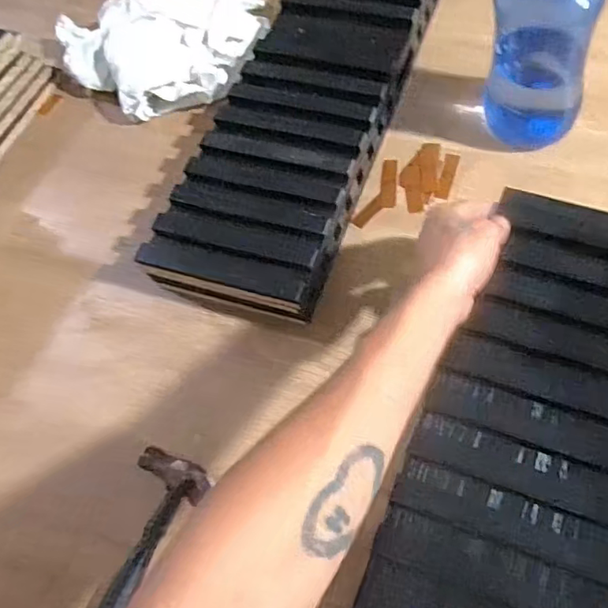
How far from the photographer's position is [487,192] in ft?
1.94

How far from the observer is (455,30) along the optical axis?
86.1cm

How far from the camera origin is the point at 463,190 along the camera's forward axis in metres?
0.60

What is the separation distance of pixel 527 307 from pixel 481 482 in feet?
0.50

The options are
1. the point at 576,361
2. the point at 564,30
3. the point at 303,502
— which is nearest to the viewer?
the point at 303,502

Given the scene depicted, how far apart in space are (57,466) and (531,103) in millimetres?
599

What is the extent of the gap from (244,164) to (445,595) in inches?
17.98

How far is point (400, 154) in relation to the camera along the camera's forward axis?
651mm

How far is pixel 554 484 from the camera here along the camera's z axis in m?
0.39

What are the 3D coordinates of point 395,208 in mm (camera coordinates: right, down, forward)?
(109, -108, 616)

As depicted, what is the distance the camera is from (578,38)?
49.0cm

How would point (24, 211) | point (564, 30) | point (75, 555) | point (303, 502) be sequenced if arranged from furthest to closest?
1. point (24, 211)
2. point (75, 555)
3. point (564, 30)
4. point (303, 502)

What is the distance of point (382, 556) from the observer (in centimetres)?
40.2

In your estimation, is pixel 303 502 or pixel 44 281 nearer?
pixel 303 502

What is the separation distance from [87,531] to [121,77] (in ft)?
1.67

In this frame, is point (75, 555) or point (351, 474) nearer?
point (351, 474)

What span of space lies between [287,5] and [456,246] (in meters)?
0.48

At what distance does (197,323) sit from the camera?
0.62 meters

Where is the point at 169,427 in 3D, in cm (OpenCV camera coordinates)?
(-12.1, 11.9, 58.3)

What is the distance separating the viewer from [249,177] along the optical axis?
61.7cm

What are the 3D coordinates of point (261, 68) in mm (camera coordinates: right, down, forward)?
(-43, -280, 667)

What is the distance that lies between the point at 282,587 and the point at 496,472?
199 mm

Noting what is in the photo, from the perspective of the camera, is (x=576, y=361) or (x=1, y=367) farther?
(x=1, y=367)
